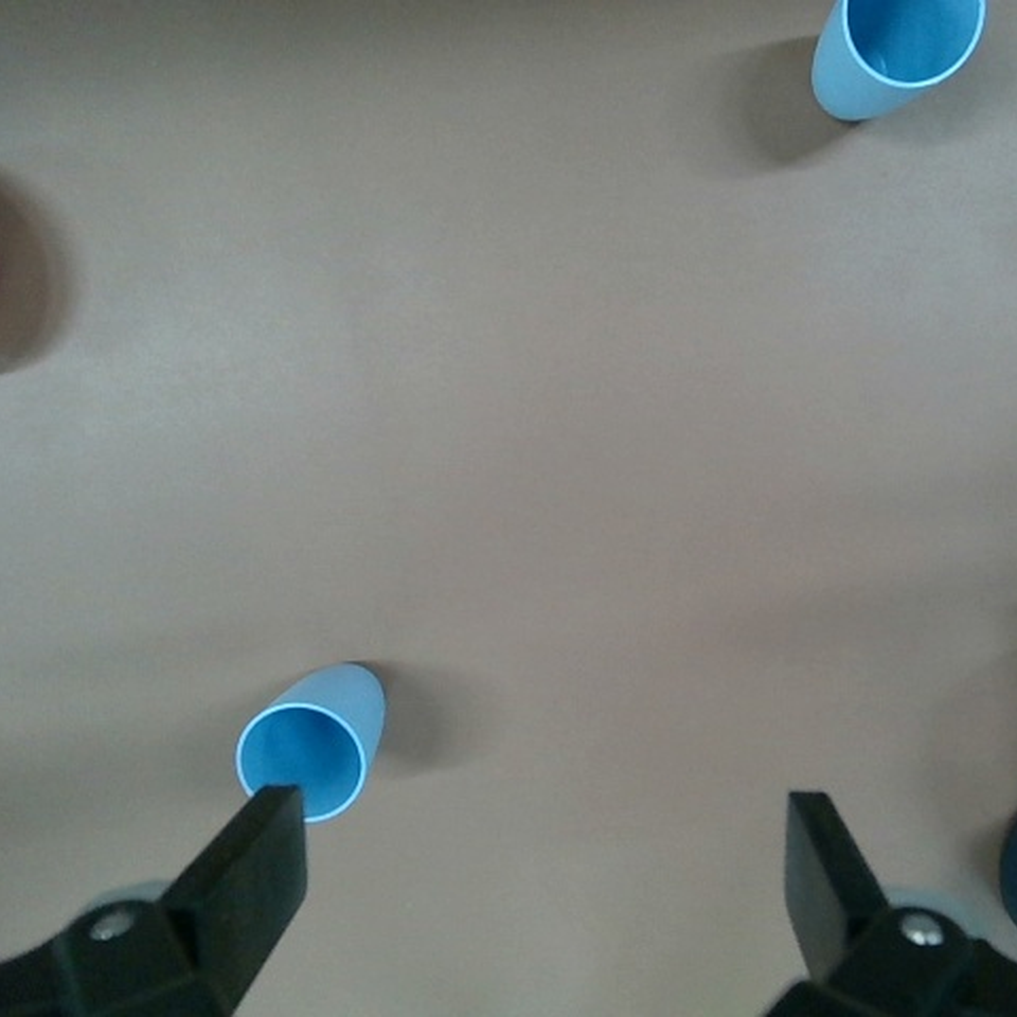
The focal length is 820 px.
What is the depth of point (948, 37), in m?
0.48
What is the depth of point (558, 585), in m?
0.59
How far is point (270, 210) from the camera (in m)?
0.54
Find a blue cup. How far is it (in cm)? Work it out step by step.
Location: (886, 51)
Edges: (814, 60), (967, 60)
Span in the image = 967 - 814 = 153 px
Real span: about 9.5 cm
Depth = focal length * real span / span in the image = 820 * 9.5 / 153 = 50.9 cm
